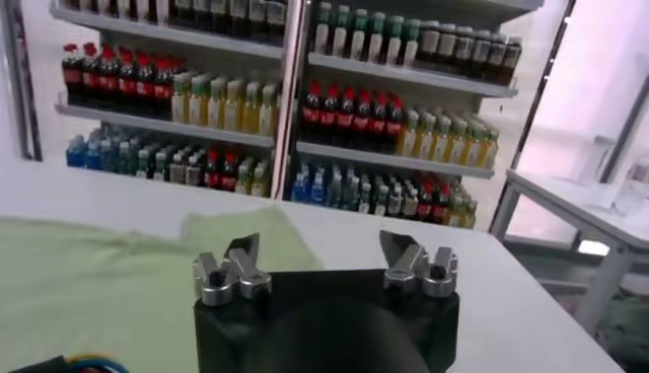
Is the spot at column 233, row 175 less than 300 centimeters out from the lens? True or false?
true
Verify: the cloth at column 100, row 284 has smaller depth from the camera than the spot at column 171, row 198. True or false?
true
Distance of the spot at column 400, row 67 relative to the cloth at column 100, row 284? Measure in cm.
129.2 centimeters
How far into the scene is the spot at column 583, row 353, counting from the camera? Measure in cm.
39.5 centimeters
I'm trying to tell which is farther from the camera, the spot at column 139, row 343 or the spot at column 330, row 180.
the spot at column 330, row 180
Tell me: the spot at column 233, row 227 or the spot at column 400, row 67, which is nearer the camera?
the spot at column 233, row 227
